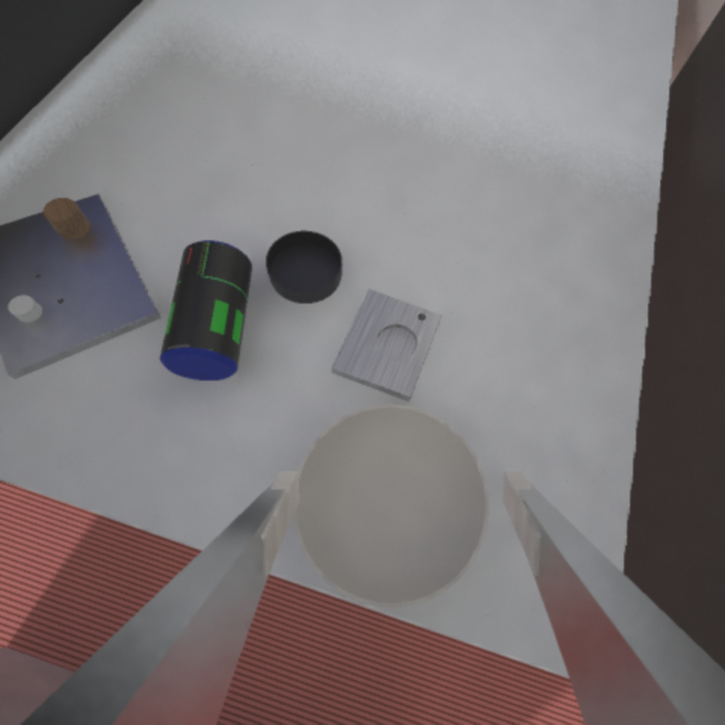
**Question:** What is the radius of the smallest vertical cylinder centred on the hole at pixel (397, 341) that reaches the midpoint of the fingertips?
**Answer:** 19.7 cm

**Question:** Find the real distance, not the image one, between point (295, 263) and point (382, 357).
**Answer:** 15.0 cm

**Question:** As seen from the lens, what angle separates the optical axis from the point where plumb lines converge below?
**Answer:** 25 degrees

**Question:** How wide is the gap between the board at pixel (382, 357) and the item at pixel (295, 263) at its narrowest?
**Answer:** 3.3 cm

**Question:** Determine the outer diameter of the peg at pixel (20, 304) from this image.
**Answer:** 2.1 cm

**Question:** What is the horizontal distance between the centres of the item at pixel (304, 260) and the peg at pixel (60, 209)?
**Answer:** 24.5 cm

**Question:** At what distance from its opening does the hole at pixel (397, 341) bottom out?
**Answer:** 0.7 cm

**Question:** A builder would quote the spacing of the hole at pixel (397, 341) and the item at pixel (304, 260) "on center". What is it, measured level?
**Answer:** 13.2 cm

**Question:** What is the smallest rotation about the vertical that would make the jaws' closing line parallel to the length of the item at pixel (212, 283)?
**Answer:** 89 degrees

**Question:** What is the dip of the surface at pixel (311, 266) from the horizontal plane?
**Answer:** 0 degrees

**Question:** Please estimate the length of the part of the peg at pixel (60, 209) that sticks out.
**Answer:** 2.8 cm

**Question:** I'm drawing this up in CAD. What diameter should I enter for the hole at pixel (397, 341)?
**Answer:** 4.2 cm

